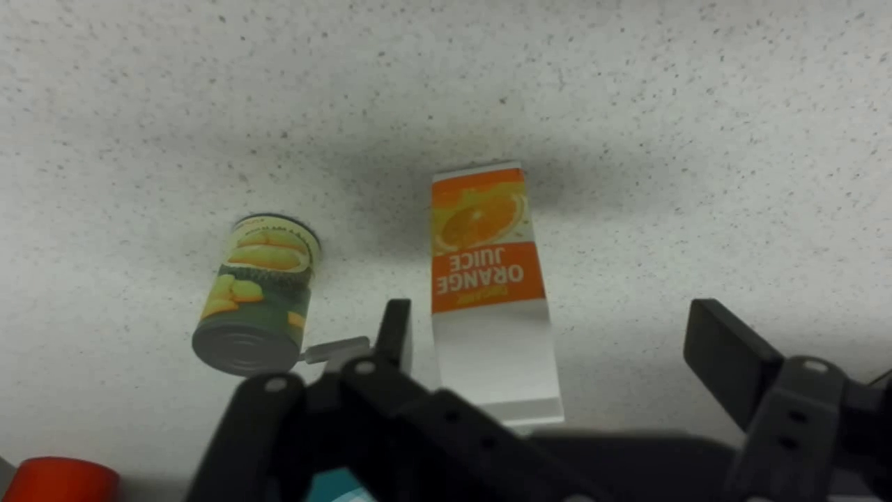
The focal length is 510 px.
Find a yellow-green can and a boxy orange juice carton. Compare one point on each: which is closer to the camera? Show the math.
Yellow-green can: pixel (249, 332), depth ≈ 20.2 cm
Boxy orange juice carton: pixel (493, 339), depth ≈ 17.1 cm
Depths: 17.1 < 20.2
Closer: boxy orange juice carton
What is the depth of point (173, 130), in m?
0.20
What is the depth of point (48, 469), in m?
0.45
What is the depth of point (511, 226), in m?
0.19
